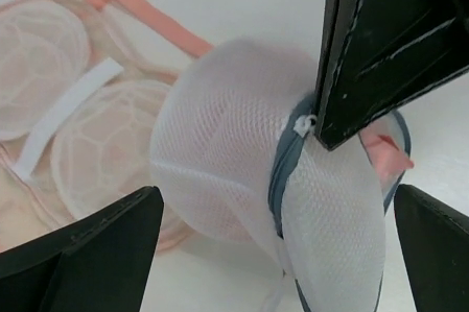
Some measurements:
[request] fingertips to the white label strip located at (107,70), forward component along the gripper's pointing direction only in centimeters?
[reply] 22.9cm
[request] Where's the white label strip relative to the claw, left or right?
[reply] left
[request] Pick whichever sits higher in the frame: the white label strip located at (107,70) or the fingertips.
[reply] the white label strip located at (107,70)
